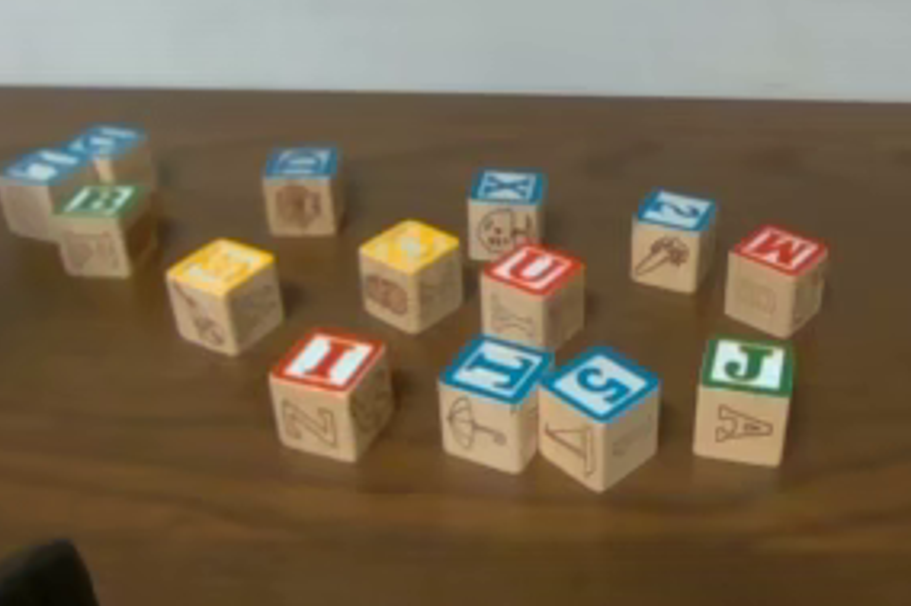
how wide the yellow-topped cube at pixel [408, 261] is? No need to be exact. Say it as you would aloud.
Answer: four centimetres
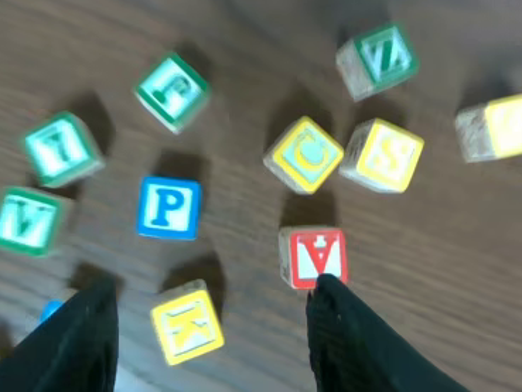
how wide the blue cube at pixel [170, 196] is? No need to be exact. Say it as you would aloud.
Answer: three centimetres
